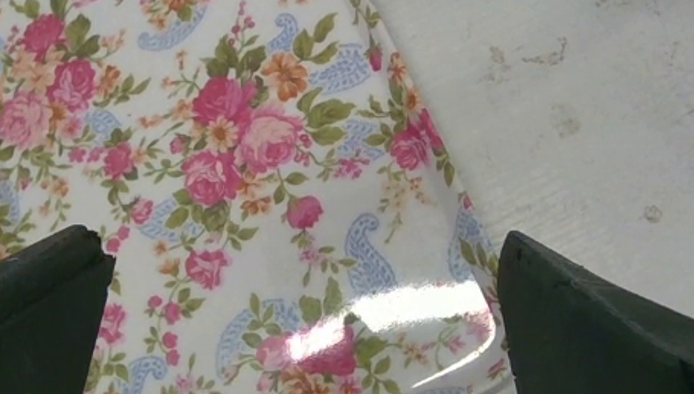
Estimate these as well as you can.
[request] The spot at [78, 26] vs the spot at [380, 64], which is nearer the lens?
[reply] The spot at [380, 64] is the nearer one.
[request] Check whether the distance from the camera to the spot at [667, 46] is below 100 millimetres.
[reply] No
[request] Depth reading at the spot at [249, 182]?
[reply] Maybe 296 millimetres.
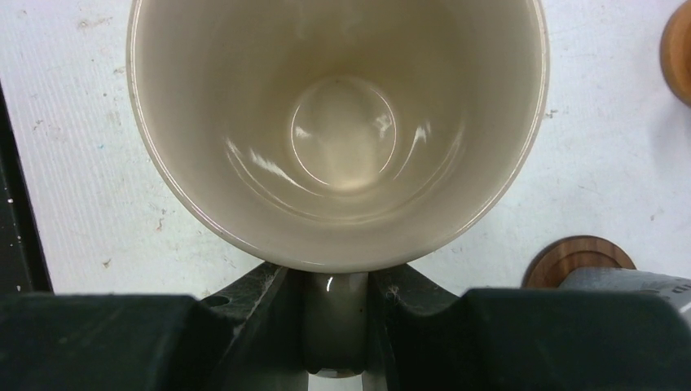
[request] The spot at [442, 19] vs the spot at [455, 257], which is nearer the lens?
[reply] The spot at [442, 19] is the nearer one.
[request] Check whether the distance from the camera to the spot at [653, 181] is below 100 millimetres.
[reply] No
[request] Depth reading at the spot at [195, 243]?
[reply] Maybe 237 millimetres.
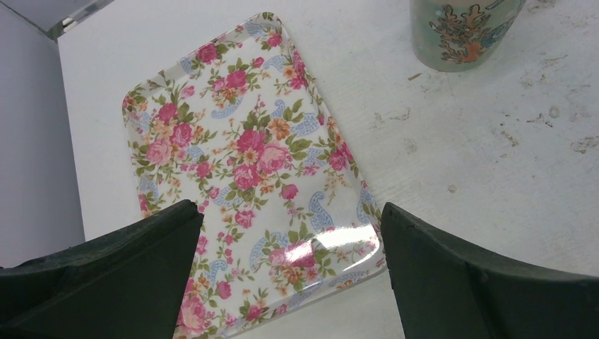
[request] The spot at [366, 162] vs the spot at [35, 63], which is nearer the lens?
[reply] The spot at [366, 162] is the nearer one.
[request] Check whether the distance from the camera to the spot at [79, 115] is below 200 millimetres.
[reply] No
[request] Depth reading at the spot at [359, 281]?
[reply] Maybe 244 millimetres.
